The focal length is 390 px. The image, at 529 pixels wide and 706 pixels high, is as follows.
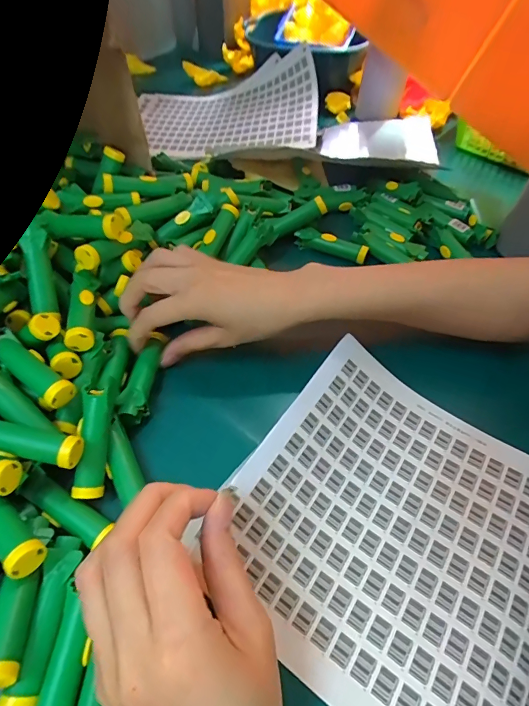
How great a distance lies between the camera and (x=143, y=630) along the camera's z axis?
151 mm

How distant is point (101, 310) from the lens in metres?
0.34

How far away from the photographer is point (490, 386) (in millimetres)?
352

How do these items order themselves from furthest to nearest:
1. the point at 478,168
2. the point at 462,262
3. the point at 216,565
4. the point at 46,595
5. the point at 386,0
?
the point at 478,168 → the point at 386,0 → the point at 462,262 → the point at 46,595 → the point at 216,565

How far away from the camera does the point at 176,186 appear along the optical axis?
39.9 cm

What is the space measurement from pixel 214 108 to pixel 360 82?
23.1 centimetres

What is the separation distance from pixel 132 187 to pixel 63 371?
210 mm

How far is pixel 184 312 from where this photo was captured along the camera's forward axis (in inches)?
11.21

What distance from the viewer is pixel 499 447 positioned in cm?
29.1

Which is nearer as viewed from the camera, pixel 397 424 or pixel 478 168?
pixel 397 424

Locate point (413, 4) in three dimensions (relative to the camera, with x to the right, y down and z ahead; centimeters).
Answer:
(14.5, -33.7, 37.6)

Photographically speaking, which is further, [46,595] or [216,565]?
[46,595]

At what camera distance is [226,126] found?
0.58 meters

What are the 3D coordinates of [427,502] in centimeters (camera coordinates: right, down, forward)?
(11.3, 10.3, 26.8)

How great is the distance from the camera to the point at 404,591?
237 mm

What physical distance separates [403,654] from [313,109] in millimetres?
610

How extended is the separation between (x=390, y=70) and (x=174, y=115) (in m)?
0.33

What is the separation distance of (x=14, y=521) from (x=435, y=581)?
0.833 feet

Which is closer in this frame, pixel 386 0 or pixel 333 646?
pixel 333 646

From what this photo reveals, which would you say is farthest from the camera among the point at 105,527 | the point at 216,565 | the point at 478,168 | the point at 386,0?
the point at 478,168

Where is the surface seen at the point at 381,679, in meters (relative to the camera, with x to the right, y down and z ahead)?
(0.064, 0.178, 0.212)

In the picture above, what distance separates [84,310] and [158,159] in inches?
11.96

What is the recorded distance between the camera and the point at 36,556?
0.691ft
